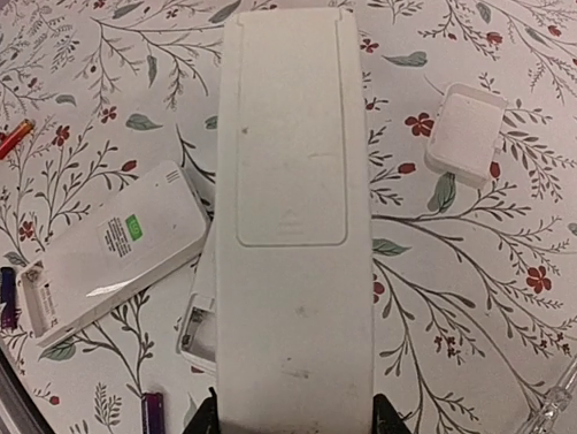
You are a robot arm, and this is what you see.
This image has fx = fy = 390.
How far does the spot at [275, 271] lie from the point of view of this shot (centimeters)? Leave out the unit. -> 8.2
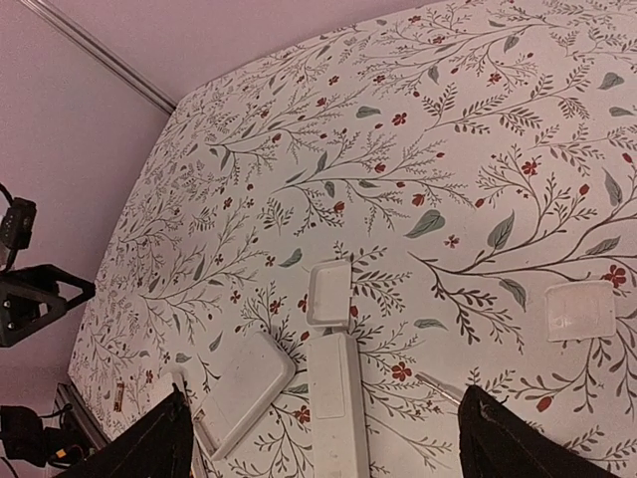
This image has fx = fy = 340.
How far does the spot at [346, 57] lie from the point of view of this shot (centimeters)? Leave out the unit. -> 42.4
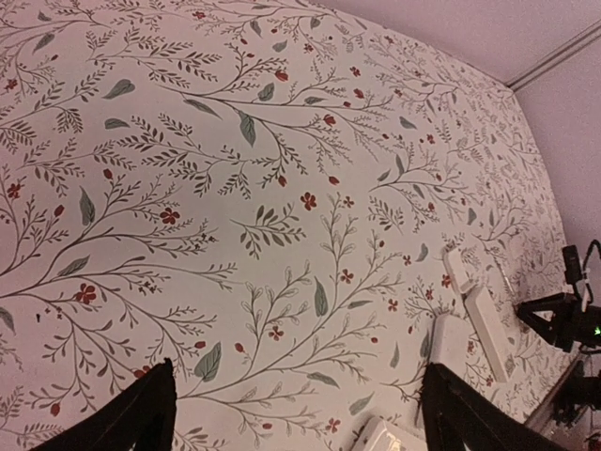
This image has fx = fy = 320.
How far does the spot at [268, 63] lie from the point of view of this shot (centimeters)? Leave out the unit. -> 33.1
